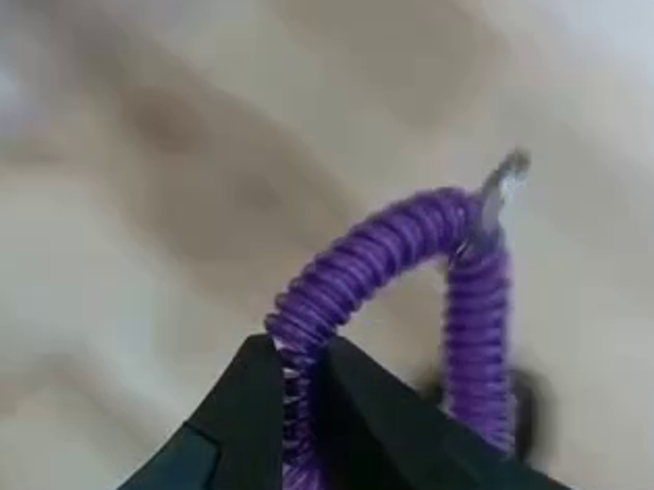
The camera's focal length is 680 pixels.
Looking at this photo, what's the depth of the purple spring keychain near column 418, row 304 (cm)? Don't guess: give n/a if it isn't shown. 23.8 centimetres.
